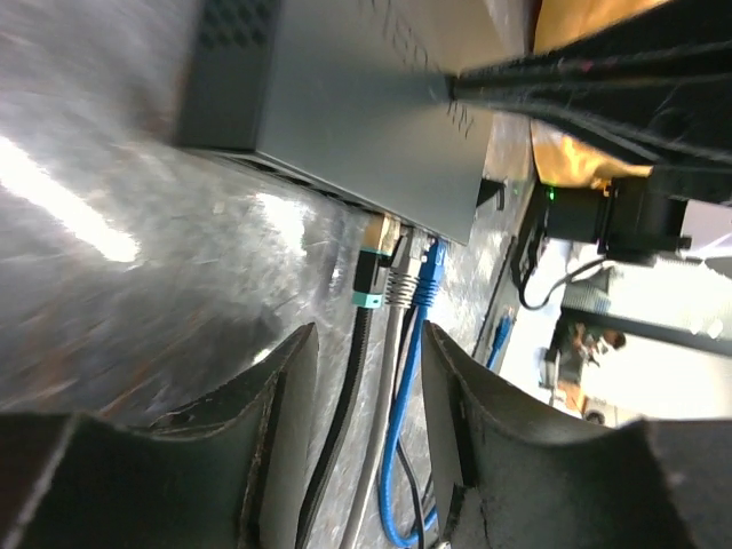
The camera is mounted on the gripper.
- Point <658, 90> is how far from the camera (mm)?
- Depth: 120 mm.
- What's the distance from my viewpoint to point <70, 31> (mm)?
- 79 mm from the camera.
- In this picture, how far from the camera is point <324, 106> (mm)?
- Maybe 105 mm.
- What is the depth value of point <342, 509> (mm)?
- Its depth is about 217 mm.
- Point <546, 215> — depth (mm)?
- 482 mm.
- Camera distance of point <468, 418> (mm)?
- Looks like 78 mm.
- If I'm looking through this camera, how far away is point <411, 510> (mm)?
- Depth: 319 mm.
